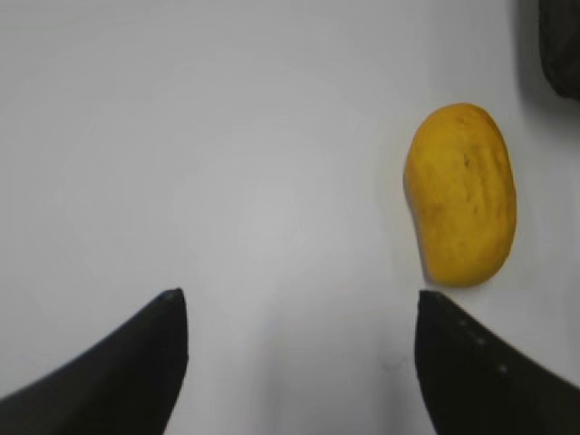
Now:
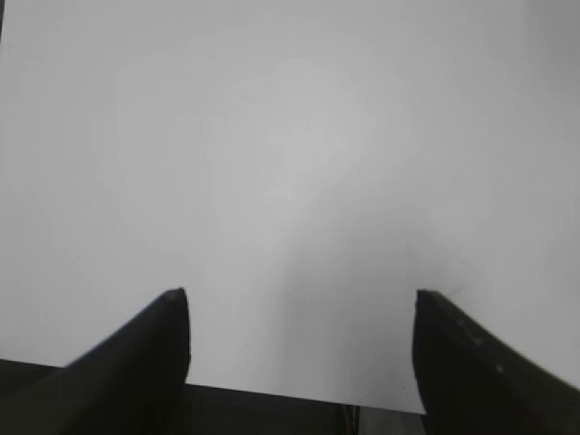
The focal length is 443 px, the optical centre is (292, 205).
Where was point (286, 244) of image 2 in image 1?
[215, 321]
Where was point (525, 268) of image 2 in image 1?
hidden
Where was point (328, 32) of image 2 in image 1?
[245, 104]
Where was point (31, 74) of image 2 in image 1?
out of view
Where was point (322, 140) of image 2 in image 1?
[246, 207]
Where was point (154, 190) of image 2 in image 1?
[66, 275]
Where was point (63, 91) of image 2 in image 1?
out of view
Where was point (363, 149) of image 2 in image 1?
[289, 213]
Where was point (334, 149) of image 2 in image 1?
[260, 215]
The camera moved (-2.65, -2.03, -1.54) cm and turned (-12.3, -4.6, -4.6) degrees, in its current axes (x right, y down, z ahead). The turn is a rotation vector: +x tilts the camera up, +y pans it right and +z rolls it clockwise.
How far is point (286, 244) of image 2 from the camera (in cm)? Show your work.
In image 1: (215, 321)
Lens distortion: small
Corrected for the turn = (215, 321) rotated by (12.3, 4.6, 4.6) degrees = (248, 218)
Shift in x = 248 - 286 = -38 px
Pixels from centre = 248 - 292 = -44 px
Depth = (focal length * move right - pixels from centre * move ahead) / shift = (443 * (-2.65) - (-44) * (-1.54)) / (-38) = (-1173.95 - 67.76) / (-38) = -1241.71 / (-38) = 32.7 cm
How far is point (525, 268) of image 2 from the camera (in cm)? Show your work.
In image 1: hidden, so can't triangulate
Depth by eye: about 30.8 cm
